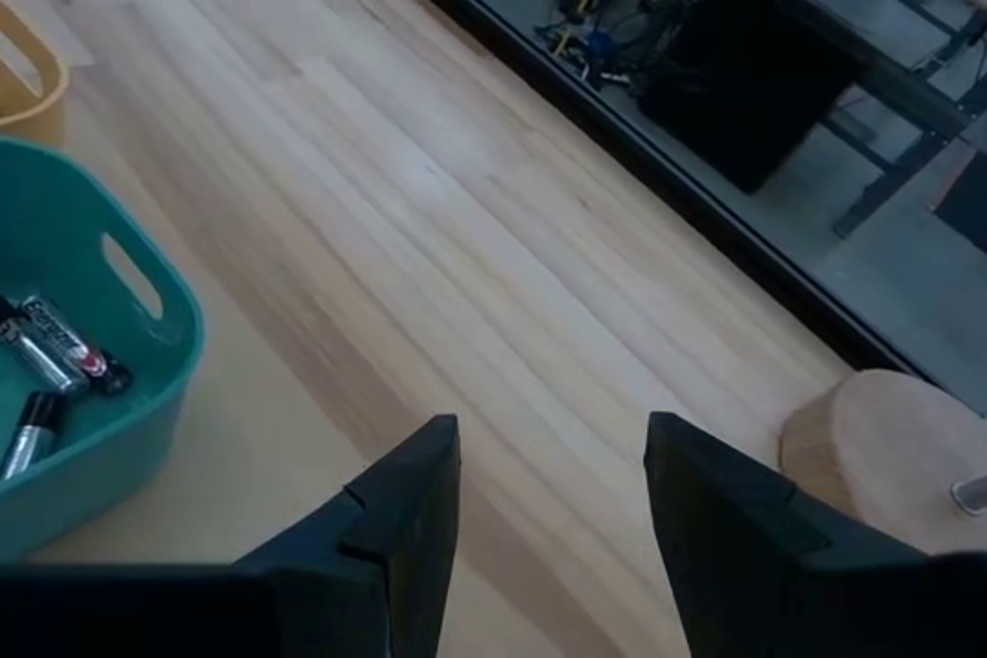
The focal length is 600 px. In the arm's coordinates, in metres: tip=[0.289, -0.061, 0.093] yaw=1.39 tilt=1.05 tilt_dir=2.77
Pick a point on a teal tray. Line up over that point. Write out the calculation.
Teal tray: at (21, 225)
Where the gripper would land: (410, 594)
Error right in the picture ≈ -0.139 m
Error up in the picture ≈ 0.086 m
Picture right, in the arm's axes = (cos(yaw), sin(yaw)) = (cos(1.39), sin(1.39)) = (0.180, 0.984)
Picture up, in the arm's axes = (-sin(yaw), cos(yaw)) = (-0.984, 0.180)
Move = error right · picture right + error up · picture up = -0.139 · (0.180, 0.984) + 0.086 · (-0.984, 0.180) = (-0.110, -0.121) m
Goal = tip + move = (0.289, -0.061) + (-0.110, -0.121) = (0.179, -0.182) m
Length of the move = √((-0.110)² + (-0.121)²) = 0.164 m
Lined up before moving (within 0.02 m)? 0.164 ≥ 0.02, so no
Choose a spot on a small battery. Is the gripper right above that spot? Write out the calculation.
Small battery: at (110, 377)
Where the gripper would land: (410, 594)
Error right in the picture ≈ -0.106 m
Error up in the picture ≈ 0.054 m
Picture right, in the arm's axes = (cos(yaw), sin(yaw)) = (cos(1.39), sin(1.39)) = (0.180, 0.984)
Picture up, in the arm's axes = (-sin(yaw), cos(yaw)) = (-0.984, 0.180)
Move = error right · picture right + error up · picture up = -0.106 · (0.180, 0.984) + 0.054 · (-0.984, 0.180) = (-0.072, -0.095) m
Goal = tip + move = (0.289, -0.061) + (-0.072, -0.095) = (0.217, -0.156) m
Length of the move = √((-0.072)² + (-0.095)²) = 0.119 m
Lined up (within 0.02 m)? 0.119 ≥ 0.02, so no
